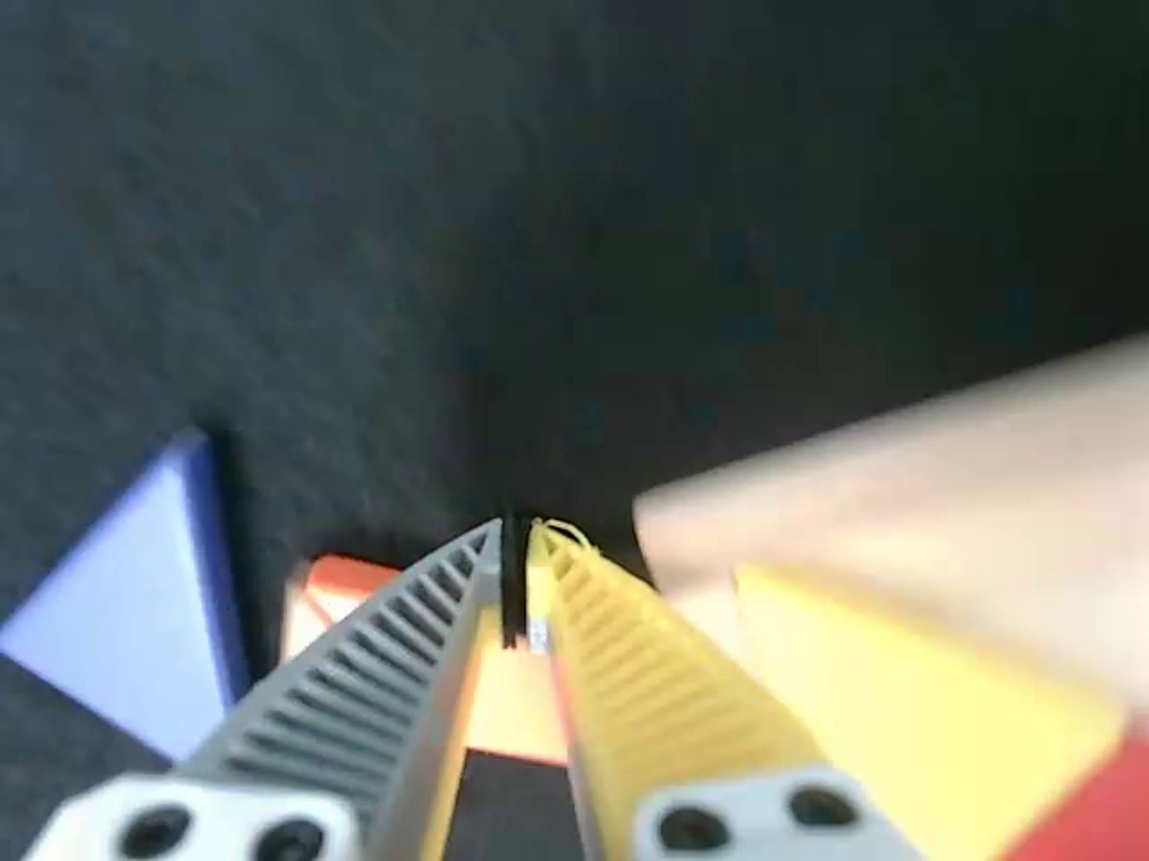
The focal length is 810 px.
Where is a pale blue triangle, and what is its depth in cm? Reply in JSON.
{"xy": [135, 601], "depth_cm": 11.2}
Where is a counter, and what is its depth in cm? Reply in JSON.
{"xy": [541, 216], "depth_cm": 9.2}
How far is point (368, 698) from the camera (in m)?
0.090
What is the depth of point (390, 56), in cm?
8.5
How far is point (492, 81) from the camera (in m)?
0.086
